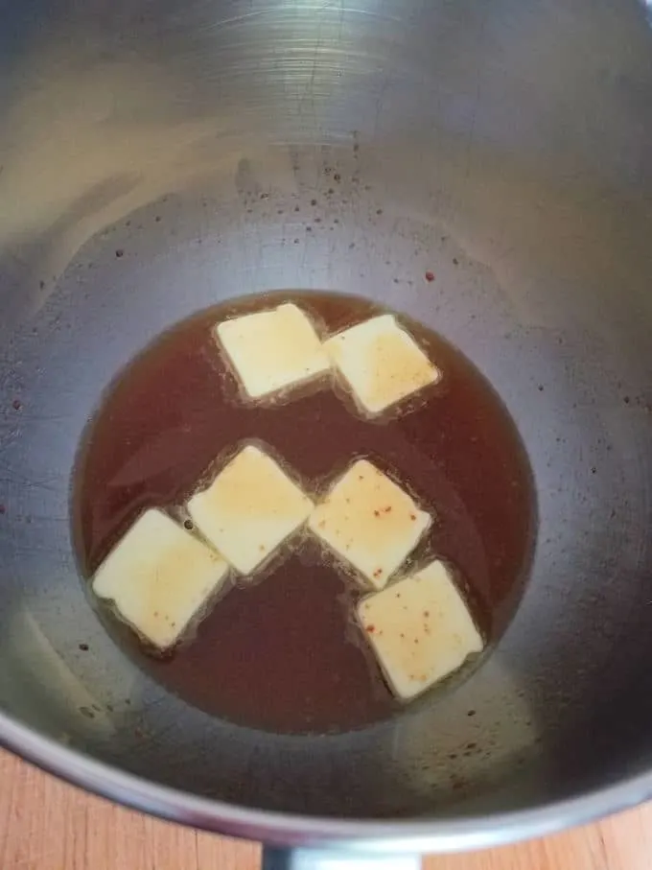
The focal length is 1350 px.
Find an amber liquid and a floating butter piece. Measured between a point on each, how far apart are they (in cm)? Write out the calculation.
Amber liquid: pixel (318, 438), depth ≈ 38.5 cm
Floating butter piece: pixel (159, 577), depth ≈ 35.8 cm
Difference in the image plane ≈ 5.6 cm
Depth difference = 38.5 − 35.8 = 2.7 cm
Total distance = √(difference in the image plane² + depth difference²) = √(5.6² + 2.7²) = 6.2 cm
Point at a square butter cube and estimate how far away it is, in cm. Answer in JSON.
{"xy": [419, 629], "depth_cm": 35.6}
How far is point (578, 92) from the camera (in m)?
0.345
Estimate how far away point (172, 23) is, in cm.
34.8
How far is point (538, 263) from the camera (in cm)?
38.2
